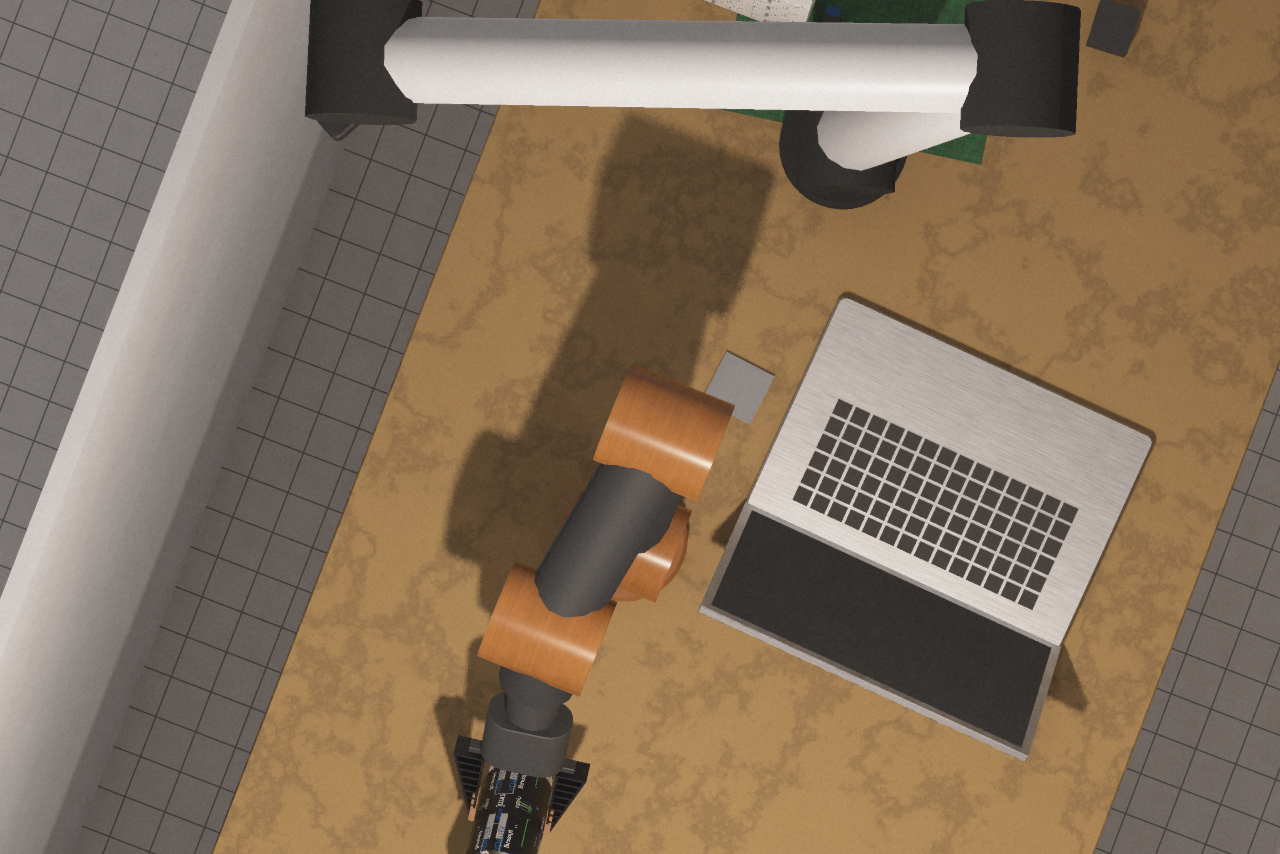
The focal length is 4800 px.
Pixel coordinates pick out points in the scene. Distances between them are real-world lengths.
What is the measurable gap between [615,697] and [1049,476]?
48.6 cm

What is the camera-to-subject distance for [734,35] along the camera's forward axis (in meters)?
4.082

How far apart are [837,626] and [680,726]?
0.739 ft

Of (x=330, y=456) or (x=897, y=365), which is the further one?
(x=330, y=456)

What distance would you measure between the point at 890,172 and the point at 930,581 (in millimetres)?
418

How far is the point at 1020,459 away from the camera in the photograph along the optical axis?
4.783m

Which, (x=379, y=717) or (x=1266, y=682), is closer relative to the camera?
(x=379, y=717)

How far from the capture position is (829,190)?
4.714 metres

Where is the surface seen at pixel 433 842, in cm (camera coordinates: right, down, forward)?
(-20.6, 41.4, 478.2)

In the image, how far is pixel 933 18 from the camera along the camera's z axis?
4.810m

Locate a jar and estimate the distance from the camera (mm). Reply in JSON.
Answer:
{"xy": [510, 814], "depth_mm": 4654}

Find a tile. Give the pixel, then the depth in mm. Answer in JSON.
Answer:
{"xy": [740, 386], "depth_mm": 4793}

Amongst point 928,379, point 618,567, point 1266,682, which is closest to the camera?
point 618,567

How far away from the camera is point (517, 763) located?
459.3 cm

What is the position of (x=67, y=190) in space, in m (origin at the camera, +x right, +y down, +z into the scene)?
(-0.684, -0.283, 5.732)

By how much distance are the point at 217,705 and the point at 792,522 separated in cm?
116.1

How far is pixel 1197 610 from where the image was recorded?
5.714 metres

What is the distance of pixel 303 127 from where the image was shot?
17.033 ft

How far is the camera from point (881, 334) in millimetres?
4788
